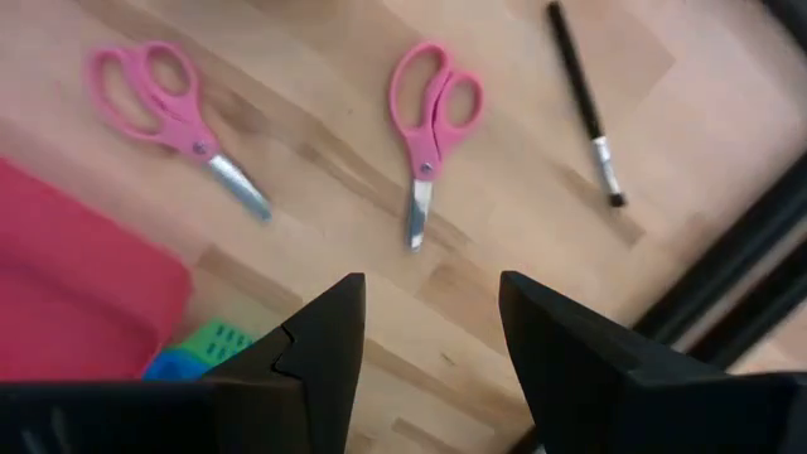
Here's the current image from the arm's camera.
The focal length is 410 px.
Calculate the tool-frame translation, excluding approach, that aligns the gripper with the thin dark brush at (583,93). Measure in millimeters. Right by 98 millimeters, up by 43 millimeters.
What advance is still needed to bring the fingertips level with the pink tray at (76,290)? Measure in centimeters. About 13.1 centimeters.
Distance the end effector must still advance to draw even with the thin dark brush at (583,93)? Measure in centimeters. About 16.3 centimeters.
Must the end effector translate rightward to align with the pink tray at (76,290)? No.
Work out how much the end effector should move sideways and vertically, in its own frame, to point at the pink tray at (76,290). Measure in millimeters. Left by 217 millimeters, down by 74 millimeters.
